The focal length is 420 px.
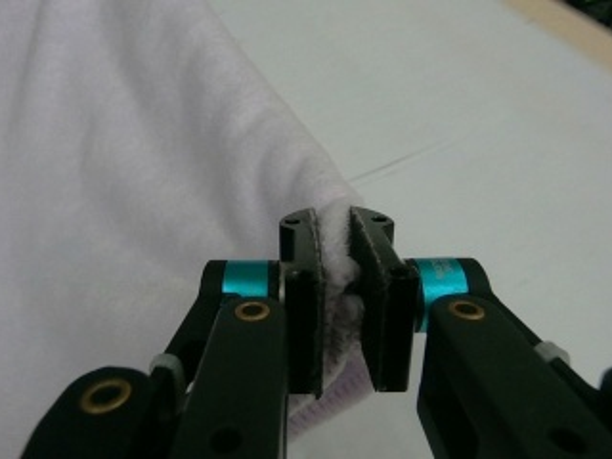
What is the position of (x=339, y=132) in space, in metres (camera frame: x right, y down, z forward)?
(0.018, -0.054, 0.233)

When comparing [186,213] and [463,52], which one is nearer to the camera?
[186,213]

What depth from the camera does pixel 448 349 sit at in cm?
6.5

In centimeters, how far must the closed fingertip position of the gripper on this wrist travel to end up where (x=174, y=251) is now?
8.4

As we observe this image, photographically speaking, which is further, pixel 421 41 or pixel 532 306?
pixel 421 41

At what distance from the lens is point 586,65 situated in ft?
0.919

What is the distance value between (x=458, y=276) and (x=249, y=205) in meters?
0.095

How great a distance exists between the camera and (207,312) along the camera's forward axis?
0.249 feet

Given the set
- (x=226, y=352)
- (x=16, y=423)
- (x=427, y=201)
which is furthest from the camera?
(x=427, y=201)

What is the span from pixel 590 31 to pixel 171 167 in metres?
0.321

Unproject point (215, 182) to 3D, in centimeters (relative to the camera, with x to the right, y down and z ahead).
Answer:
(-3.8, -2.0, 17.2)

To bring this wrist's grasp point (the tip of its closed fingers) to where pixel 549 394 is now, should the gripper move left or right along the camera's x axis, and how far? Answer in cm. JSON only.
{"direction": "right", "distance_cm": 2.6}

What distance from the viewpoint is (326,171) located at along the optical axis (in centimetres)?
13.6

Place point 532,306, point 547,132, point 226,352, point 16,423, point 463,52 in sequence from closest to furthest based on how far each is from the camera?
point 226,352 → point 16,423 → point 532,306 → point 547,132 → point 463,52

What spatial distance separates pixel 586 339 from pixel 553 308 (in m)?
0.016

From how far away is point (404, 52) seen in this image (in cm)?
27.7

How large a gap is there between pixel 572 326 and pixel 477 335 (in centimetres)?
14.4

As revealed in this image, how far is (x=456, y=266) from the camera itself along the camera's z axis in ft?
0.275

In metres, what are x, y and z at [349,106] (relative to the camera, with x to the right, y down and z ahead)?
(0.025, -0.073, 0.245)

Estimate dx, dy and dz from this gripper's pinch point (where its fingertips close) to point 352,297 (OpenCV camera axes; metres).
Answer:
(0.007, 0.008, -0.013)

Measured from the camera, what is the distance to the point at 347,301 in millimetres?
99

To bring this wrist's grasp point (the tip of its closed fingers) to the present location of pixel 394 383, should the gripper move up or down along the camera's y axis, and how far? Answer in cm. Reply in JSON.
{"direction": "down", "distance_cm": 2.1}

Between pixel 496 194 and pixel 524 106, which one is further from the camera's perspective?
pixel 524 106

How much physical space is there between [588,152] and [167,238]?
0.229 meters

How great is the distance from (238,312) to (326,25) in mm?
270

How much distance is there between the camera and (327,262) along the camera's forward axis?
0.108 meters

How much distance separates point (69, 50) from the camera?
0.244 metres
